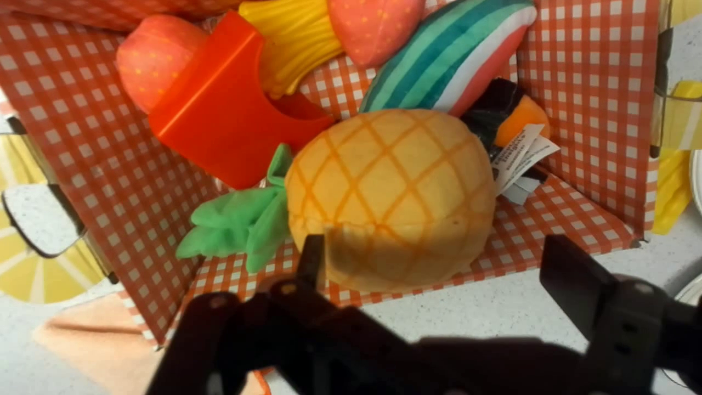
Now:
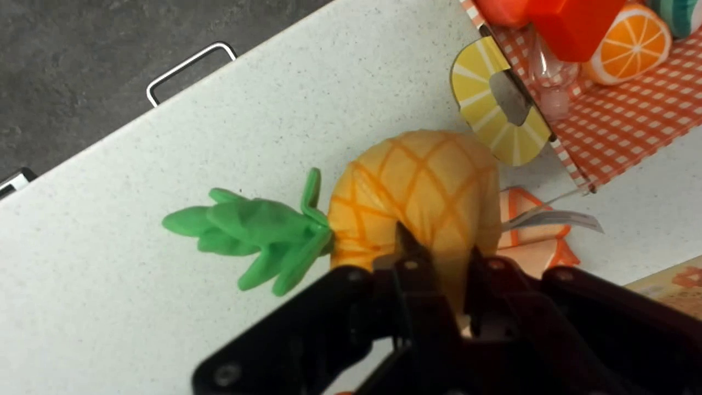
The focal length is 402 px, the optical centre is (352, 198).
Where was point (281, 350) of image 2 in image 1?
on the gripper
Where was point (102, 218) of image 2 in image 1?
out of view
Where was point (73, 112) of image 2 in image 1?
out of view
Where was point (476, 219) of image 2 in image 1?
moved
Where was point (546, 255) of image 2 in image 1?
hidden
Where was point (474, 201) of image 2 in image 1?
moved
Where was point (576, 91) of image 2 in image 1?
hidden
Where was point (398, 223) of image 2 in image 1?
moved
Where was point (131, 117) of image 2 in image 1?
out of view
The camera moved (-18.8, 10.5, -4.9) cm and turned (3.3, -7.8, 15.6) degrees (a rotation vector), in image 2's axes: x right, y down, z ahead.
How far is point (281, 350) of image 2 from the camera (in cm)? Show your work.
In image 1: it moves with the camera, so can't triangulate
Depth by eye ≈ 9.1 cm
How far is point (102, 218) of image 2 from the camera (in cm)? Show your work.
In image 1: out of view, so can't triangulate
Depth by eye ≈ 36.3 cm
